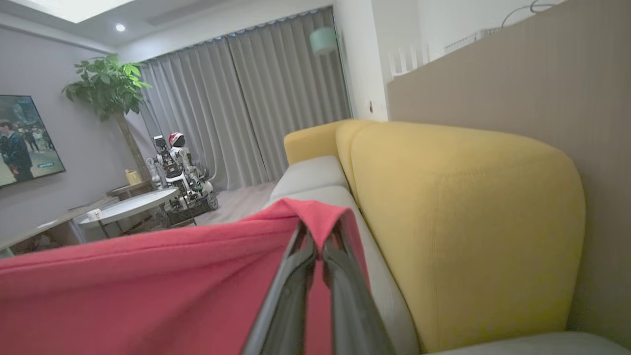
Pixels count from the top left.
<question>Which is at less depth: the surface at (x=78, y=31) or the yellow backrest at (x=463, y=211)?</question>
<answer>yellow backrest at (x=463, y=211)</answer>
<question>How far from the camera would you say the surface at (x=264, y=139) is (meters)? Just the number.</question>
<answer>3.689</answer>
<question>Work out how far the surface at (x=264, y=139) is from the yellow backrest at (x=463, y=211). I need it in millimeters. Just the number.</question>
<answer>3552</answer>
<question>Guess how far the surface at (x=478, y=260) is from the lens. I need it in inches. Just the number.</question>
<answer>16.7</answer>
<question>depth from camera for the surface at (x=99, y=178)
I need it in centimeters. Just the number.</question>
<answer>268.9</answer>
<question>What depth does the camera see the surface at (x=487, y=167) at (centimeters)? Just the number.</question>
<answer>40.0</answer>
